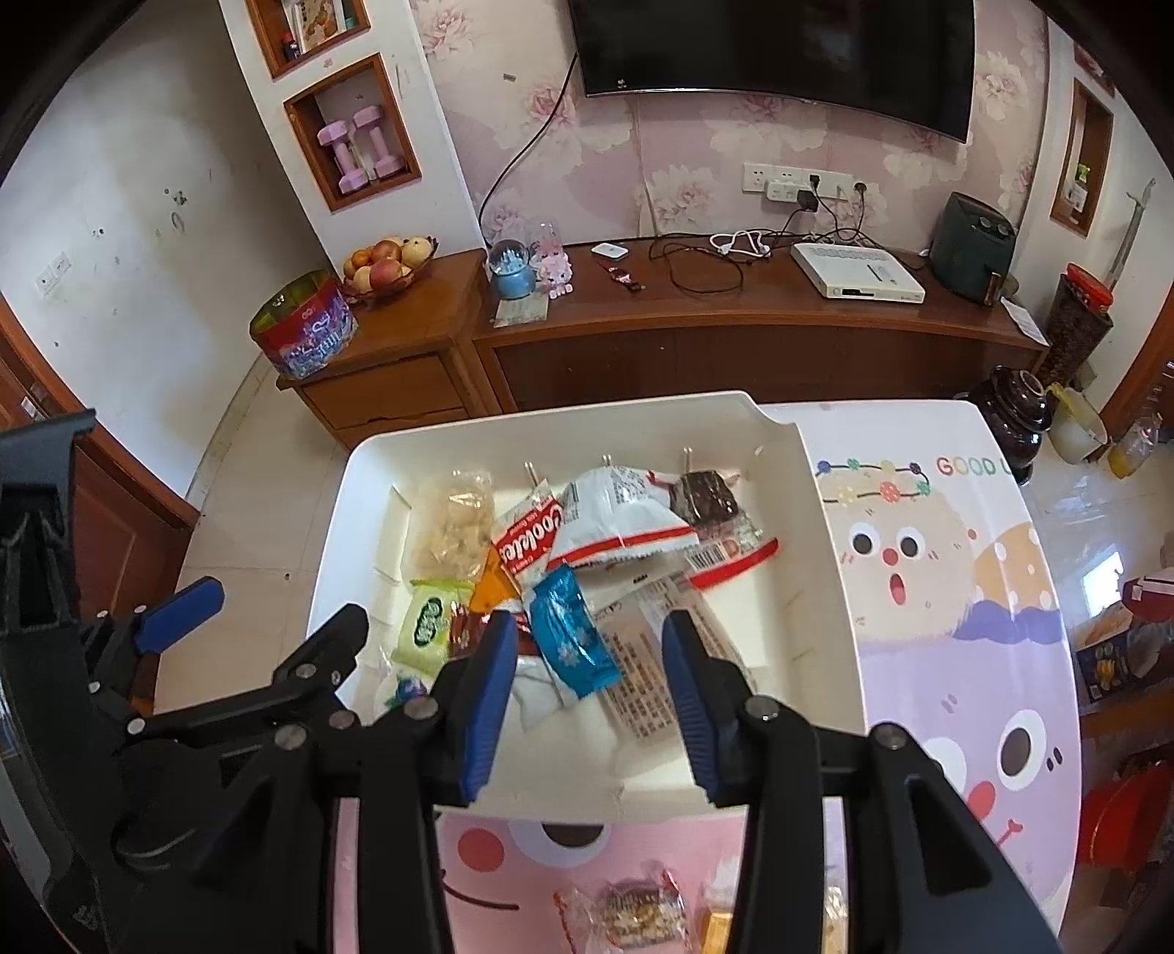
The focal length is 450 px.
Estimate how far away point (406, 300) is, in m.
0.906
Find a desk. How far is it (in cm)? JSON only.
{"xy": [953, 588], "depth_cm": 25.8}
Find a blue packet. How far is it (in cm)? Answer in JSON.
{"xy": [572, 639], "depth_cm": 23.5}
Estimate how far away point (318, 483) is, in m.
1.298
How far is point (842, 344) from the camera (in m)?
0.930
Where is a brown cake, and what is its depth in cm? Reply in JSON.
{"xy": [707, 496], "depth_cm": 30.1}
